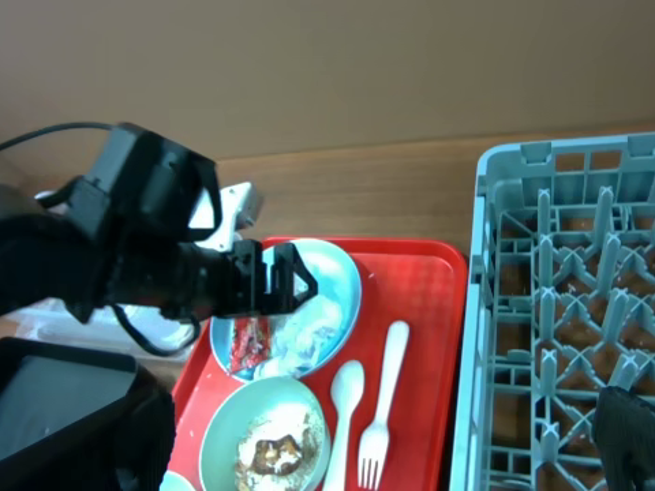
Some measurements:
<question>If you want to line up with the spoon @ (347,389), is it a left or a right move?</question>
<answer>Left</answer>
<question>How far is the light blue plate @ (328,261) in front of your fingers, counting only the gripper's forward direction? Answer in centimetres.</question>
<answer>About 40.1 cm</answer>
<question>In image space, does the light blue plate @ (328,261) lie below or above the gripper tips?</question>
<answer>Above</answer>
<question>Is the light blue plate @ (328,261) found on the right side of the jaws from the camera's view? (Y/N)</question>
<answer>N</answer>
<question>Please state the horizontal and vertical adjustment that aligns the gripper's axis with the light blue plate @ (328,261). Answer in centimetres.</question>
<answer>Left: 6.9 cm, down: 16.6 cm</answer>
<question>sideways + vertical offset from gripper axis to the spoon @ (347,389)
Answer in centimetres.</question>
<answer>Left: 3.7 cm, down: 23.9 cm</answer>
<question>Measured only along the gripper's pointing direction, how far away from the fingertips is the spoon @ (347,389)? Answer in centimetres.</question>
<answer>About 26.5 cm</answer>
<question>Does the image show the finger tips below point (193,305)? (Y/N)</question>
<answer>Y</answer>
